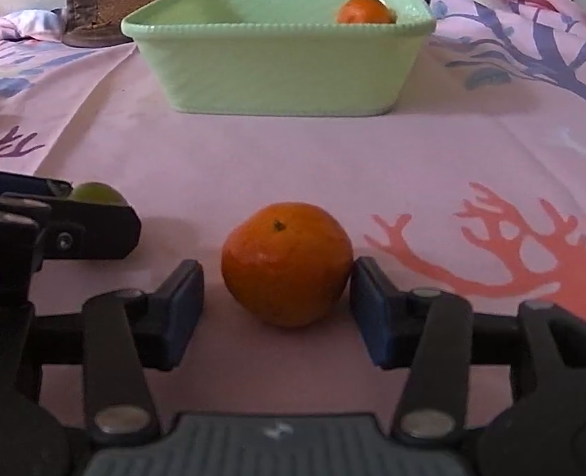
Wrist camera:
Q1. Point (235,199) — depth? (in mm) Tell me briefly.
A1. 208mm, roughly.

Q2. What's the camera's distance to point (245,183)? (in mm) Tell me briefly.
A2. Its depth is about 217mm.

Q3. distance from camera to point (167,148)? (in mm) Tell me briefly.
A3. About 243mm.

